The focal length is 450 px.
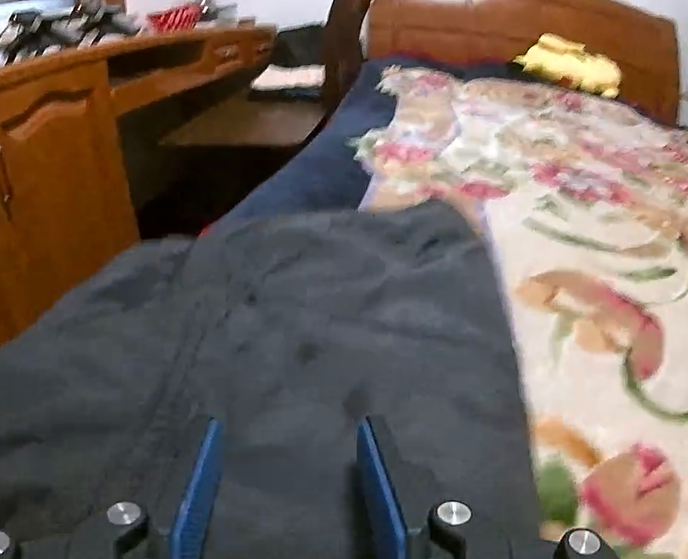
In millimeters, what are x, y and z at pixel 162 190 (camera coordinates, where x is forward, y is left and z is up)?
(1300, 562, 287)

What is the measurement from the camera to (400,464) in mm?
93

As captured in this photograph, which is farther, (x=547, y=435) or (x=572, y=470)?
(x=547, y=435)

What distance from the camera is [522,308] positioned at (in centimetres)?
37.0

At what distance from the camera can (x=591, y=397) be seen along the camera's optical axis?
10.97 inches

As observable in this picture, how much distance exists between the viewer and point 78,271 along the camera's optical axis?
0.803 meters

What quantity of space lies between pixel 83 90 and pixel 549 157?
3.099 ft

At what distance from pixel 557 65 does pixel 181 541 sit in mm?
1825

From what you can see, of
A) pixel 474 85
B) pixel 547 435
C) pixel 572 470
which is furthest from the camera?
pixel 474 85

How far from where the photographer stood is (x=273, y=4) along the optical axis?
1769mm

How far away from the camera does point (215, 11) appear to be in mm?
1765

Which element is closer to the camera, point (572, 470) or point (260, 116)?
point (572, 470)

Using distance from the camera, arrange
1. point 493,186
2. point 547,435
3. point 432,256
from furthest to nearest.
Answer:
1. point 493,186
2. point 432,256
3. point 547,435

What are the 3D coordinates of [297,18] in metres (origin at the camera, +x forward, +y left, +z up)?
(1.796, 0.179, 1.204)

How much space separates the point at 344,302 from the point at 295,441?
0.341ft

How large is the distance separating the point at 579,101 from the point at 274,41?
1280 millimetres

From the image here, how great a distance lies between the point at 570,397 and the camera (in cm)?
27.9

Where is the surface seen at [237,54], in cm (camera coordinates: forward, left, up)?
(147.7, 36.9, 84.2)

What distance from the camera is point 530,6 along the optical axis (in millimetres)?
1527

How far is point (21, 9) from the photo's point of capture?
909 mm

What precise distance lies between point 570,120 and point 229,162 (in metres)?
1.054

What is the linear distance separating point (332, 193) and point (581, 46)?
1689mm

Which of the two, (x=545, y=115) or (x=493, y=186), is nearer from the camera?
(x=493, y=186)
